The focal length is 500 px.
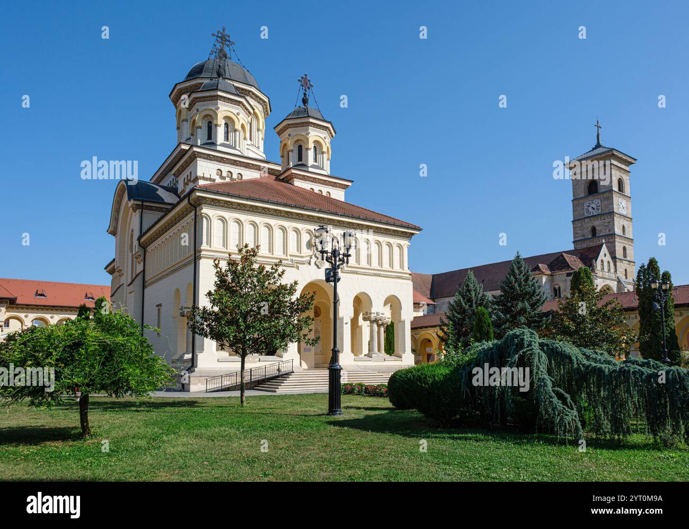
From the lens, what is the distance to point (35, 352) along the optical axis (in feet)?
29.7

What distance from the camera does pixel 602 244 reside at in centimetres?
6588

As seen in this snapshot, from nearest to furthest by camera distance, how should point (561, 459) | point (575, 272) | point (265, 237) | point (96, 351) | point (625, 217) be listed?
point (561, 459) → point (96, 351) → point (265, 237) → point (575, 272) → point (625, 217)

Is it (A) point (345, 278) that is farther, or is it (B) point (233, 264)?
(A) point (345, 278)

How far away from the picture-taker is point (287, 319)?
693 inches

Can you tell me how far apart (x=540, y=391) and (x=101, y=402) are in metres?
15.9

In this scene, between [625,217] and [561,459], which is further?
[625,217]

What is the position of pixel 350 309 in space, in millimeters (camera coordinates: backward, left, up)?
(-30062, -363, -2698)

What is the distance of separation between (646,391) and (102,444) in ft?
32.3

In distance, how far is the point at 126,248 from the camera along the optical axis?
39.0 meters

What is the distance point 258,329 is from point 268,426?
538 cm

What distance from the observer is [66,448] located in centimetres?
927

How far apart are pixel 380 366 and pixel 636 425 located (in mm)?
21306

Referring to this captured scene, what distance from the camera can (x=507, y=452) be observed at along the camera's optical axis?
27.5 ft

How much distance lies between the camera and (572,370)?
31.5ft

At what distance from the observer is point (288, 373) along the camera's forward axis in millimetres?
25938

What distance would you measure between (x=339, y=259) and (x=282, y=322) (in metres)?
3.26

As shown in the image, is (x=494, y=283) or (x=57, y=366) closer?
(x=57, y=366)

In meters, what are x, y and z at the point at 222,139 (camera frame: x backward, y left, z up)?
(-35.50, 8.55, 8.78)

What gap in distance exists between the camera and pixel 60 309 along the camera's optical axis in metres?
58.3

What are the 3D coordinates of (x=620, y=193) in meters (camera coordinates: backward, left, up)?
(-79.19, -43.35, 11.18)

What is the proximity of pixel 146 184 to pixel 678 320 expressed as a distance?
3828cm

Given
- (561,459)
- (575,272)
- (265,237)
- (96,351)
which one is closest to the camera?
(561,459)
